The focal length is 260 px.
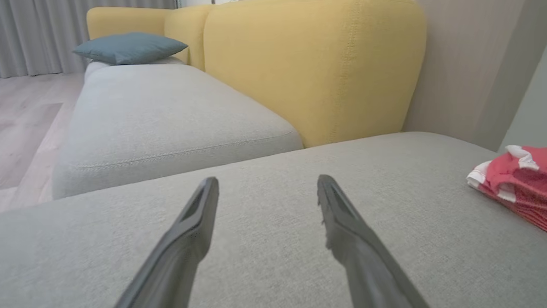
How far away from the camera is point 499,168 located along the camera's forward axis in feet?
1.106

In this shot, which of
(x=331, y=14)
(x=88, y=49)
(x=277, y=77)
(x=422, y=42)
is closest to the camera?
(x=331, y=14)

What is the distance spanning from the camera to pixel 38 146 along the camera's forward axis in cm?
120.1

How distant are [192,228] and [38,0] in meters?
3.782

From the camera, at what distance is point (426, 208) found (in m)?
0.311

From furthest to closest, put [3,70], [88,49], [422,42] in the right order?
[3,70], [88,49], [422,42]

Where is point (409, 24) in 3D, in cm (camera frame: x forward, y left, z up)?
(62.1, -32.9, 31.2)

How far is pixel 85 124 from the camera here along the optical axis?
0.580m

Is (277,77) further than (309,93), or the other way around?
(277,77)

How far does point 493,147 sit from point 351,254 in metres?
0.952

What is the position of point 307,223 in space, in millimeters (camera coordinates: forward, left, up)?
(274, -37, -75)

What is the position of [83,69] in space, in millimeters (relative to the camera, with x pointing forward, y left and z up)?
(2914, 2239, 998)

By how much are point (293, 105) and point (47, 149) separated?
1.244m

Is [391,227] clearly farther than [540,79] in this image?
No

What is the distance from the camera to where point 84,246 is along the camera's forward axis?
0.762 ft

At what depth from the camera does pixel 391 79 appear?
0.654 m

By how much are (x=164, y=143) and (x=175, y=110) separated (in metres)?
0.156

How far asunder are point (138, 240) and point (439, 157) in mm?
498

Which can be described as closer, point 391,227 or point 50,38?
point 391,227

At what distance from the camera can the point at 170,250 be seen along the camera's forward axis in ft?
0.223

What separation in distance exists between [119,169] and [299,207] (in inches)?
14.28

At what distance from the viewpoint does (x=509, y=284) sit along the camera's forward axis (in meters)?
0.225

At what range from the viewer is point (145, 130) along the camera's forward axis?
1.793 ft
